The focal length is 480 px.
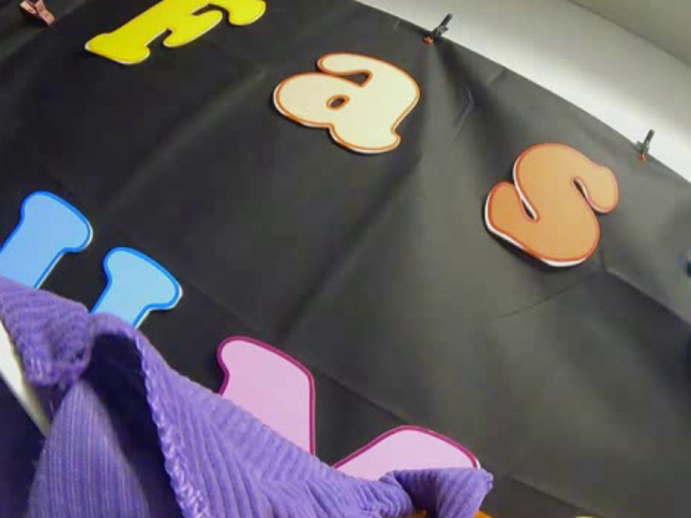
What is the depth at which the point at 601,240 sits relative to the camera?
651mm

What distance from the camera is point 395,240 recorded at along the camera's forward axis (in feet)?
2.016

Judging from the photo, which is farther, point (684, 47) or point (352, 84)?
point (684, 47)

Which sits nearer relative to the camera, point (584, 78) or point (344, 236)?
point (344, 236)

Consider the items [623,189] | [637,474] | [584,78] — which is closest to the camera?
[637,474]

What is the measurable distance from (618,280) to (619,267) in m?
0.028

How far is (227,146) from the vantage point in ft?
2.158

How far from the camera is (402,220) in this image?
631mm

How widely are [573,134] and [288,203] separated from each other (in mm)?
540

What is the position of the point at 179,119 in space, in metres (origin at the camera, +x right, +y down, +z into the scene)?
(-0.265, -0.243, 0.673)

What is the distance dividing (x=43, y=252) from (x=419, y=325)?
0.523 meters

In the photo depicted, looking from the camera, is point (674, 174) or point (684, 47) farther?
point (684, 47)

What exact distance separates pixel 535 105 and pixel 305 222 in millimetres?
518

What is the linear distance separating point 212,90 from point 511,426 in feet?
2.335

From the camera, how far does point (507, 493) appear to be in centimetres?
46.2

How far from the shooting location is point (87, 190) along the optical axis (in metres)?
0.603

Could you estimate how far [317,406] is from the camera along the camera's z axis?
0.499 metres

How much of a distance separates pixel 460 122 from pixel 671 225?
433mm

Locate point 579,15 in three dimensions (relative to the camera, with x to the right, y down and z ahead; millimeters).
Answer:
(879, -1167, 1513)

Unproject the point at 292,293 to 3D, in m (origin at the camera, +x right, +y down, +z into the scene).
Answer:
(-0.065, 0.046, 0.565)

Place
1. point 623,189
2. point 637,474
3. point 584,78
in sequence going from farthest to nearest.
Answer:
point 584,78
point 623,189
point 637,474

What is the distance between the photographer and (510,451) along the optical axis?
48.9 centimetres

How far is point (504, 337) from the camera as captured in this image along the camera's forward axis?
56.2cm
